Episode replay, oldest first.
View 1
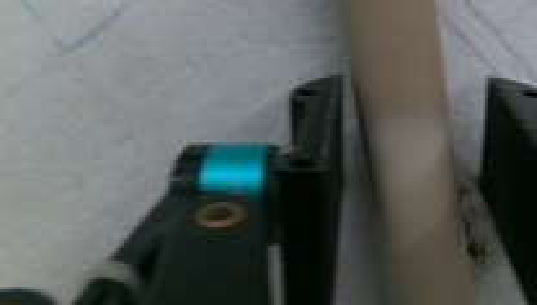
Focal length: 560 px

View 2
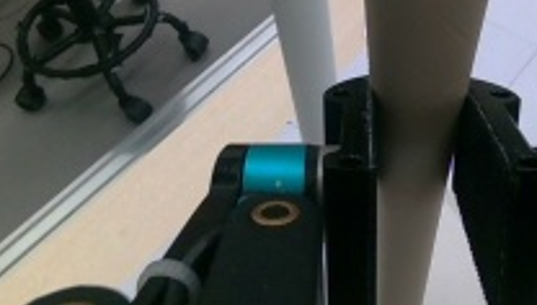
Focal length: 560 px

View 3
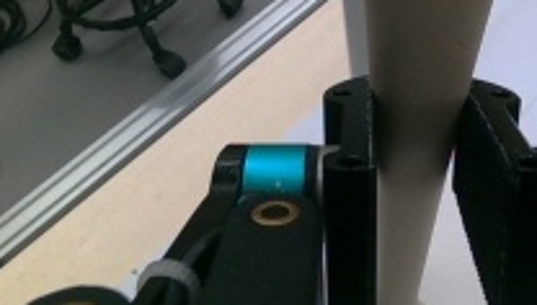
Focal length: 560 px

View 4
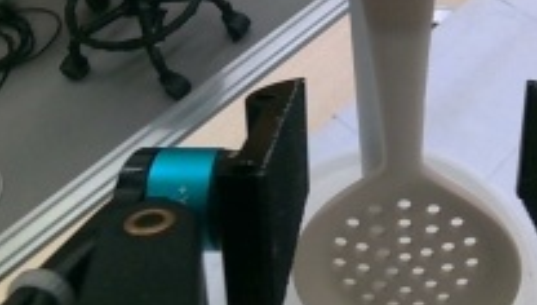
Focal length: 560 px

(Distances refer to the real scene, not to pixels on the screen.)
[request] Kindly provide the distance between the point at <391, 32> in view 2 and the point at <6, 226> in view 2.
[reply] Straight line: 1357 millimetres.
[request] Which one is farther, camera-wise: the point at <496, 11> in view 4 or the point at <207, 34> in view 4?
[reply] The point at <207, 34> in view 4.
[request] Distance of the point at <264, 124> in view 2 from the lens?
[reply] Depth: 498 millimetres.
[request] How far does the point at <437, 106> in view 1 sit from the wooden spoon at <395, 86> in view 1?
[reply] 8 millimetres or so.
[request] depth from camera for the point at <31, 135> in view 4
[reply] It's about 1401 millimetres away.
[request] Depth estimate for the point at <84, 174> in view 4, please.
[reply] The point at <84, 174> in view 4 sits about 1320 millimetres away.
